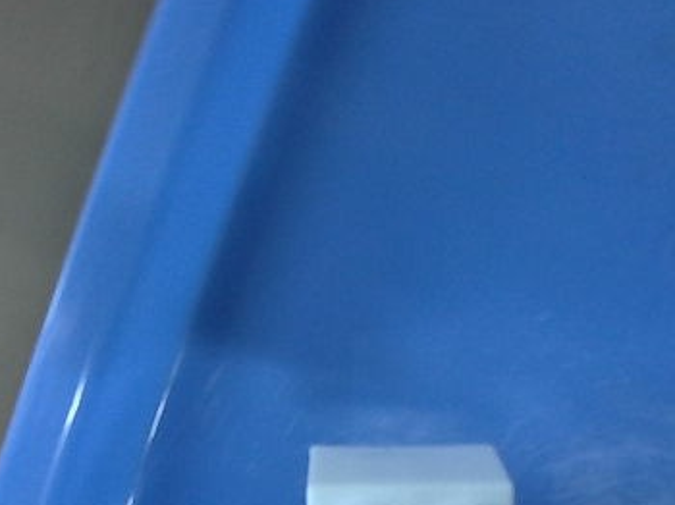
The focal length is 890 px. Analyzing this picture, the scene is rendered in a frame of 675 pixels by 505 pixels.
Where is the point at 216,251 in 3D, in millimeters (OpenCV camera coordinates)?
(-29, 0, 215)

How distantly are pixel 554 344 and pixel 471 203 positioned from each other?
0.131 feet

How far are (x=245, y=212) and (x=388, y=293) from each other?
4.0 centimetres

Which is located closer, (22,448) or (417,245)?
(22,448)

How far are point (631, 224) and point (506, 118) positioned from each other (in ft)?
0.129

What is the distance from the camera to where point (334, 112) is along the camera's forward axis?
21.7 centimetres

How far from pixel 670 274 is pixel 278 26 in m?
0.110

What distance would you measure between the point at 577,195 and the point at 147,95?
103mm

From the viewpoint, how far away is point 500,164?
215mm

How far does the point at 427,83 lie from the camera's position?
215 millimetres

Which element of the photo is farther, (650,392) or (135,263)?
(650,392)

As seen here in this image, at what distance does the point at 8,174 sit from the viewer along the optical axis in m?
0.226

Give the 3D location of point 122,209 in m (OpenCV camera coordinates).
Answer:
(-0.047, -0.009, 0.196)

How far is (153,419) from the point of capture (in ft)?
0.712

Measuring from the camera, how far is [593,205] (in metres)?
0.214

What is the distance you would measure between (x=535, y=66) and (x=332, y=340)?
8.2 cm

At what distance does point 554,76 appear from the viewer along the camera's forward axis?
213mm

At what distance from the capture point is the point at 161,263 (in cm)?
20.2

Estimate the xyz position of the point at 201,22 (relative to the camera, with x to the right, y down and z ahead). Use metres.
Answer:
(-0.030, -0.051, 0.199)

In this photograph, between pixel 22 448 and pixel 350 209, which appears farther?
pixel 350 209

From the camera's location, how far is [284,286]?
221 mm
